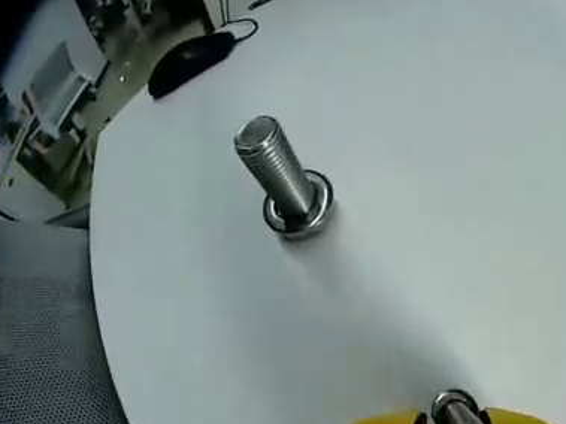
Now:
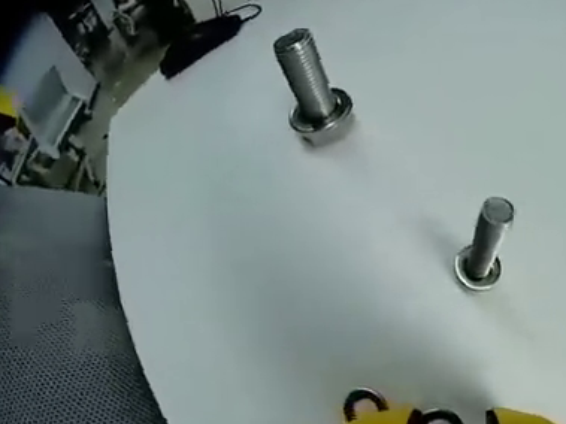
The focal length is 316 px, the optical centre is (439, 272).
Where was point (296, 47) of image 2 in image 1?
[263, 144]
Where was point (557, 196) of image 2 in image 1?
[551, 325]
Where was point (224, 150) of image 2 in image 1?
[202, 219]
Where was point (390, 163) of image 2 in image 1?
[375, 276]
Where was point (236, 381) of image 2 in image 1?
out of view
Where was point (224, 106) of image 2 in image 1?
[204, 158]
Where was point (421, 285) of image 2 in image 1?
hidden
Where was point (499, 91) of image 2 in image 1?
[504, 182]
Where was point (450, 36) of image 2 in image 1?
[456, 95]
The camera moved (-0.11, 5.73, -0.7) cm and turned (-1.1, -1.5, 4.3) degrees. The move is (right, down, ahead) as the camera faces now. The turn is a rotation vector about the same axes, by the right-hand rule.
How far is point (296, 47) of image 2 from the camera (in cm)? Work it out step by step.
Same point in image 1: (263, 144)
Lens distortion: too large to triangulate
Depth ≈ 10.2 cm
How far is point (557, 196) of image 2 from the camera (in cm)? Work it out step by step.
Same point in image 1: (551, 325)
Lens distortion: too large to triangulate
Depth ≈ 15.0 cm
